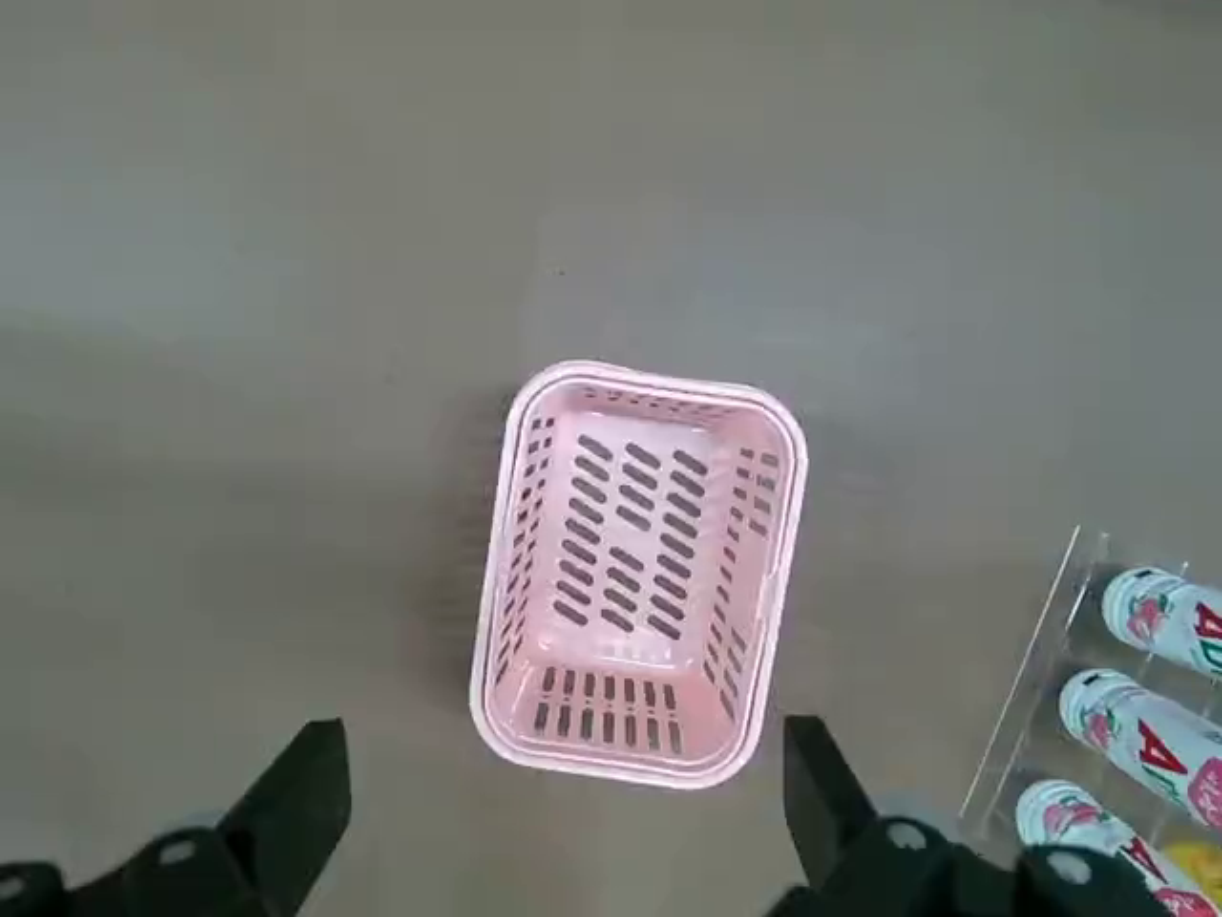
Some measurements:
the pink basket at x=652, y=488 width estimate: 19.6cm
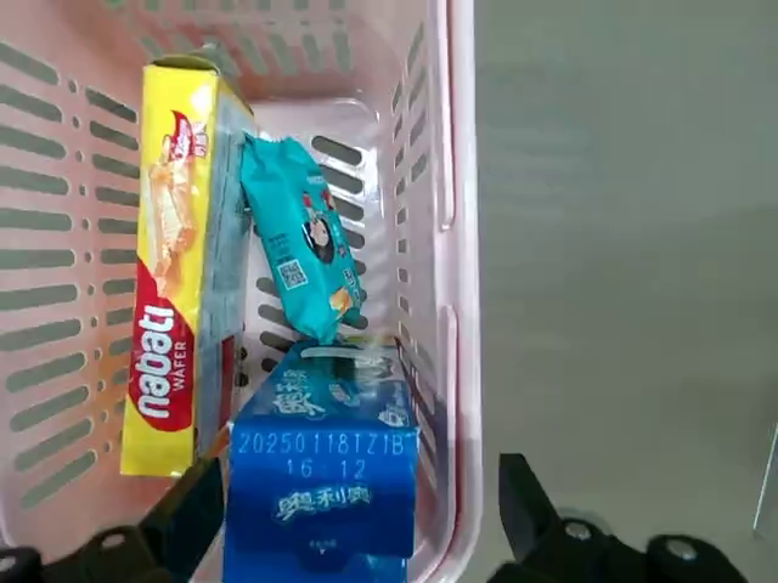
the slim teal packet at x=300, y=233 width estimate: 4.9cm
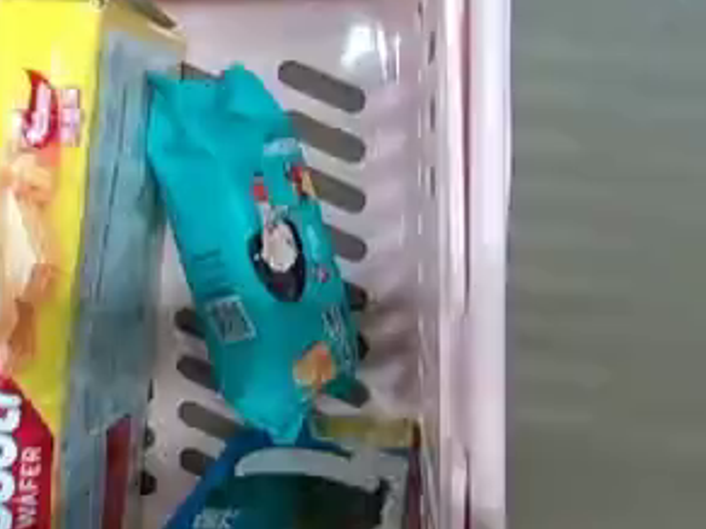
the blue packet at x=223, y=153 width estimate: 5.1cm
